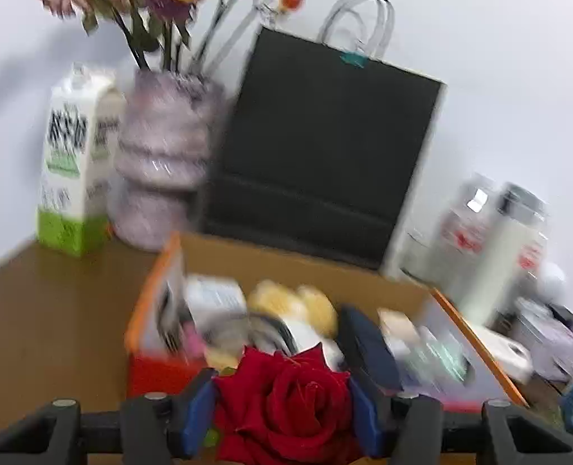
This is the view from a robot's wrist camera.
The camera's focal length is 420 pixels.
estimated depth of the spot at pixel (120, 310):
404 mm
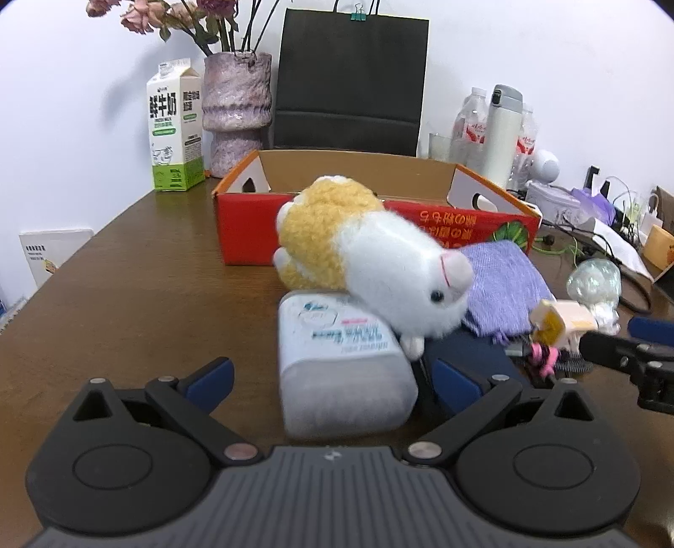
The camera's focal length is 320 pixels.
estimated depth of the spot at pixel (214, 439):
63 mm
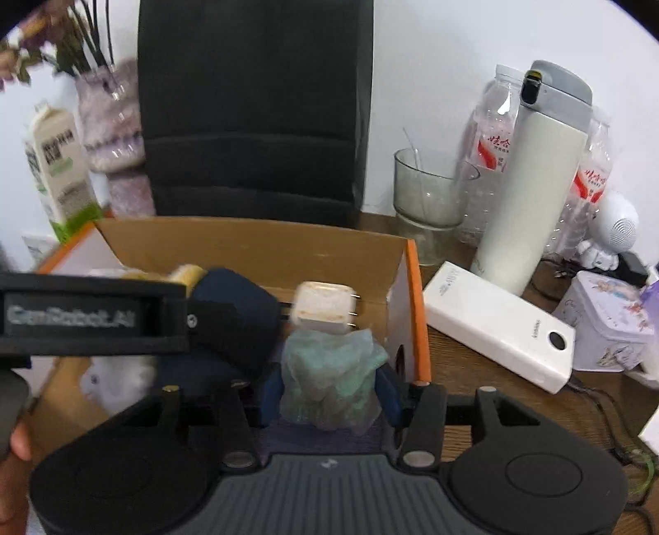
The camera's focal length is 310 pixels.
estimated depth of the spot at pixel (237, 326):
188 mm
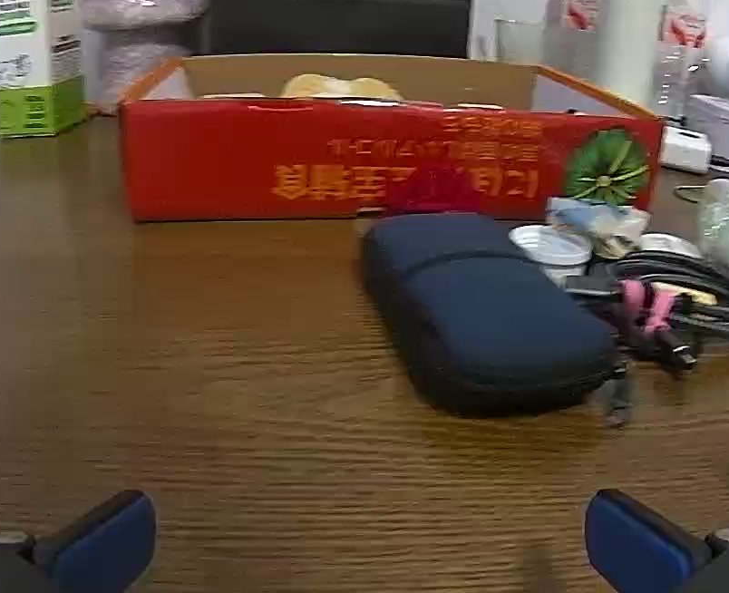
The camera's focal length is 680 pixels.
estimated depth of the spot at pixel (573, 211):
328 mm
